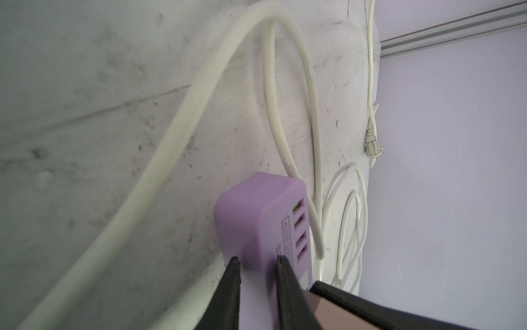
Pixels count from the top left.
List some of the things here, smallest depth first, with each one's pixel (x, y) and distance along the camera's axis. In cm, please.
- purple power strip: [265, 216], 8.7 cm
- white cable: [373, 149], 38.3 cm
- white cable: [360, 228], 40.3 cm

